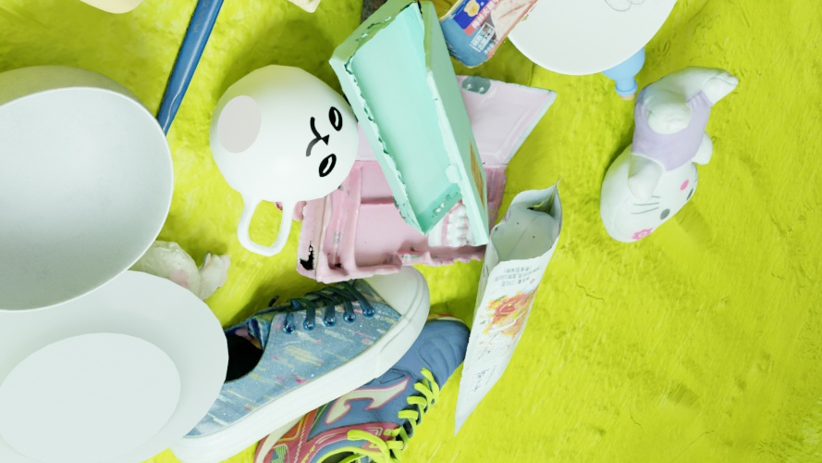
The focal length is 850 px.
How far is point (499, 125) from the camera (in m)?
0.658
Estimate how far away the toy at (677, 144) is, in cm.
90.6
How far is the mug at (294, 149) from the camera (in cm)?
55.1
